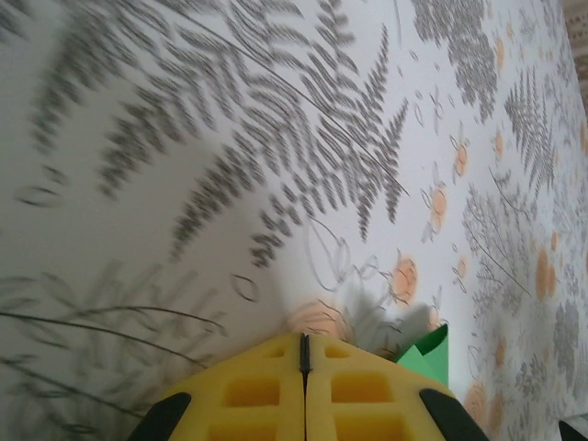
(1) how far away is the spot at pixel (x=229, y=277) from the camera in this shot
Solution: about 85 millimetres
(2) How far off is the spot at pixel (x=88, y=266) from whoever took this picture?
Solution: about 64 millimetres
(3) The spot at pixel (x=385, y=207) and the spot at pixel (x=528, y=80): which one is nearer to the camera?
Solution: the spot at pixel (x=385, y=207)
